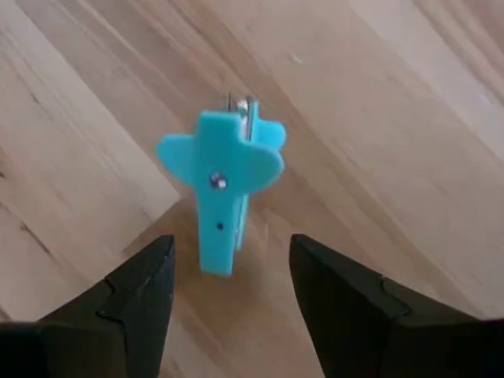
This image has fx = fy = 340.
**In the camera on the hand, the teal staple remover at pixel (x=219, y=177) is how much up or down from the gripper center line? Measure in centimetres. Digits only. Use signs: + is down.**
-2.6

**how far away is the teal staple remover at pixel (x=219, y=177) from the camera in this shot
Measure in centimetres. Digits only.**
9.2

